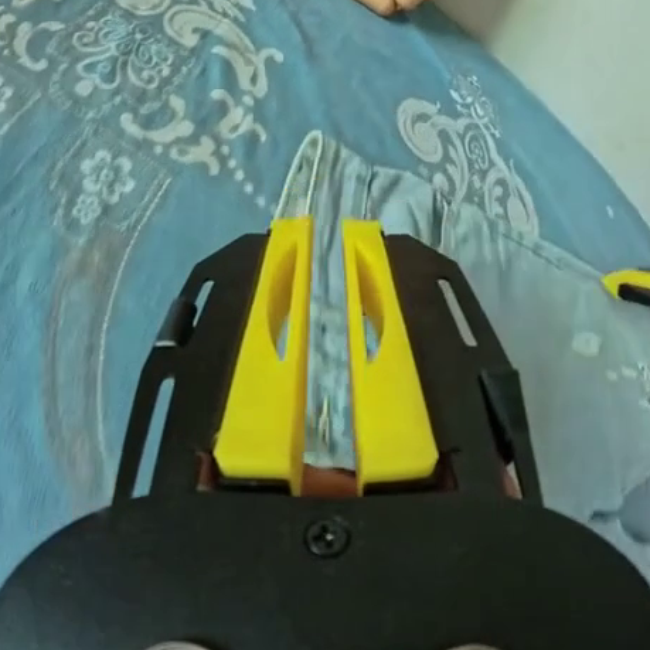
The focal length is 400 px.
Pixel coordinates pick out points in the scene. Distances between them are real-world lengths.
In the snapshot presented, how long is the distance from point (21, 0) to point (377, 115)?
42.7cm

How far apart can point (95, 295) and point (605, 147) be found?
1.091m

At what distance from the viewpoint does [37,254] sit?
233 mm

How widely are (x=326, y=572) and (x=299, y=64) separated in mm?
478

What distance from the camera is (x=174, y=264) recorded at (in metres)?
0.284

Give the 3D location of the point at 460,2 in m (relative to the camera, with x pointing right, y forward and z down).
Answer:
(0.279, 0.589, -0.627)

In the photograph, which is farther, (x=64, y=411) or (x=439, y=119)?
(x=439, y=119)

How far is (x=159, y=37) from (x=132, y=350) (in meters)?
0.309

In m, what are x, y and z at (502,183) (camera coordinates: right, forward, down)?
(0.270, 0.539, -0.205)

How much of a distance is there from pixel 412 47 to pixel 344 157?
1.017ft

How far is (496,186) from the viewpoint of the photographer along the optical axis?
20.84 inches

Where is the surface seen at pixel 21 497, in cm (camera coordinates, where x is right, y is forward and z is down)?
(-18.5, 19.9, 11.8)

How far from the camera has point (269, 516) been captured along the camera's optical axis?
0.057 m

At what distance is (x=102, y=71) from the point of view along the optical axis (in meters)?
0.273

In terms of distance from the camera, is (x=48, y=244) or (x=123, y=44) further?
(x=123, y=44)

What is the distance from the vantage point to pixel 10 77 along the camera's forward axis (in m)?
0.228

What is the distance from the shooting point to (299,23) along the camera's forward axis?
1.341ft

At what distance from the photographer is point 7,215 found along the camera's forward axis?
22.3 cm

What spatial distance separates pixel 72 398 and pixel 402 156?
418mm

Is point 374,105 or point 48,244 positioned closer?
point 48,244

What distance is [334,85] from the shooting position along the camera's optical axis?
0.413 m

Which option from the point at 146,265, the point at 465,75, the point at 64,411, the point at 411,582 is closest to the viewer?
the point at 411,582

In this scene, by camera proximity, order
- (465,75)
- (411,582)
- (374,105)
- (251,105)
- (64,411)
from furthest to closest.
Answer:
(465,75) > (374,105) > (251,105) > (64,411) > (411,582)
